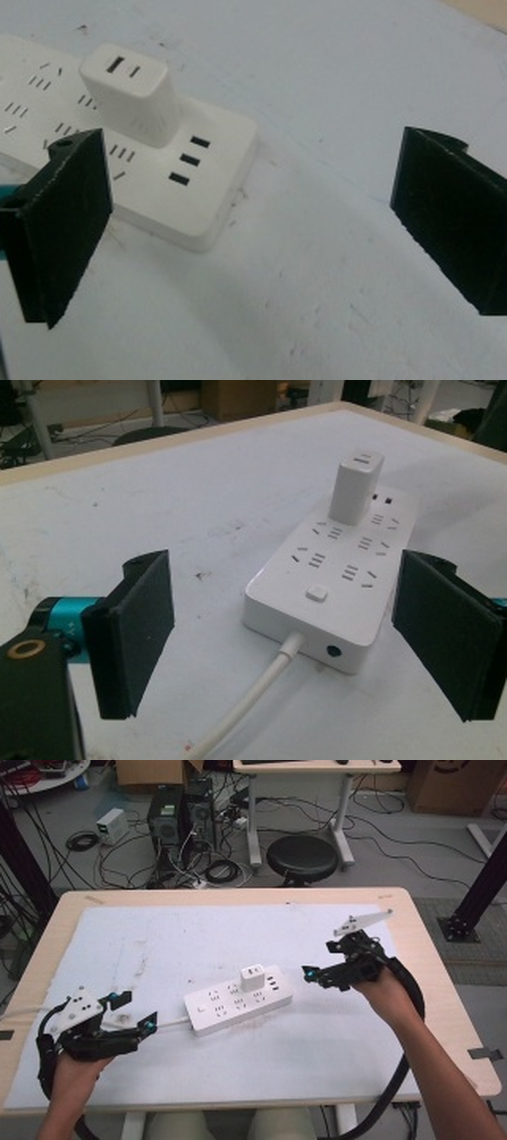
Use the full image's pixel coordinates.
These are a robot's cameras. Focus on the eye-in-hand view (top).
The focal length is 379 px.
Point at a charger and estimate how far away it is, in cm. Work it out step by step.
Pixel: (131, 94)
Endpoints: (81, 69), (180, 115)
Size in the image = sqrt((180 - 81)^2 + (115 - 69)^2) = 109 px
Actual size ≈ 6.0 cm
Depth = focal length * actual size / size in the image = 379 * 6.0 / 109 = 20.9 cm
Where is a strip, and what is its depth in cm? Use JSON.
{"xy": [117, 143], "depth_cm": 23.6}
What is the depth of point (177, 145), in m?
0.234
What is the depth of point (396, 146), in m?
0.263
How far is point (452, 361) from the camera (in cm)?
19.9
